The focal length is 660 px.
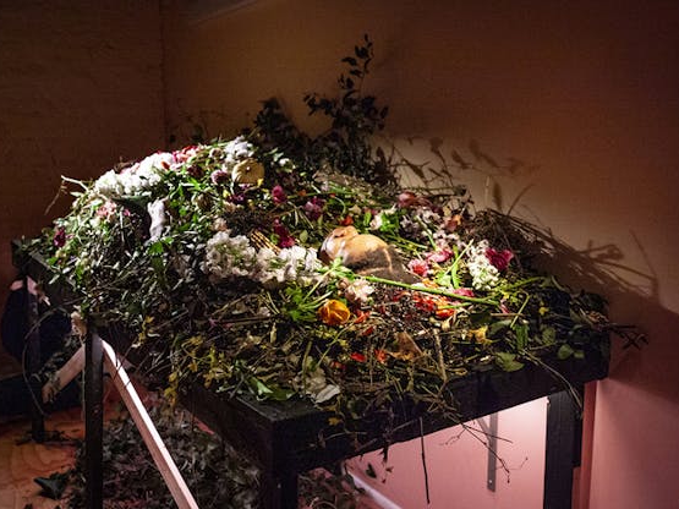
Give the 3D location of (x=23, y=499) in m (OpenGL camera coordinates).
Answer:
(-1.47, -1.14, -3.08)

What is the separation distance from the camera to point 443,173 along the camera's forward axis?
8.61 feet

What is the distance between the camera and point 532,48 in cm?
219

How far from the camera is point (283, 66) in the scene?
3.66 m

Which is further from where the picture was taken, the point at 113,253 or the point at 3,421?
the point at 3,421

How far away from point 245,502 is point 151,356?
1084mm

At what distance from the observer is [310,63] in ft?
11.2

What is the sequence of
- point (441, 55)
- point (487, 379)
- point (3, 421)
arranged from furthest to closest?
point (3, 421) → point (441, 55) → point (487, 379)

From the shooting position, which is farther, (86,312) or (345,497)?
(345,497)

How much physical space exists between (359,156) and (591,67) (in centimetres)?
122

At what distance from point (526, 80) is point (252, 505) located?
1.92 meters

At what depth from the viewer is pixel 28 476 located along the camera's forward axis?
331cm

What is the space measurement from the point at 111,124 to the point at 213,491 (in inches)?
118

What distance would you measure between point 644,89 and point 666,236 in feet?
1.39

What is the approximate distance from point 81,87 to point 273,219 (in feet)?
10.3

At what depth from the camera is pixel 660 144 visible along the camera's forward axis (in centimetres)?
186

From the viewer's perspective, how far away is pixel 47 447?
3652mm

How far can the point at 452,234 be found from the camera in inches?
87.2

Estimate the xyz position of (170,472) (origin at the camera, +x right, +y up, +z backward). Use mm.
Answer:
(-526, -680, -2059)

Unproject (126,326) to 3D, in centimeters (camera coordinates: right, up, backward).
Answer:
(-63, -21, -194)

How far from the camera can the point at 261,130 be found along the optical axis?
12.2 ft

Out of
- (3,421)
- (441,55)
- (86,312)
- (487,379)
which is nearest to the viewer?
(487,379)
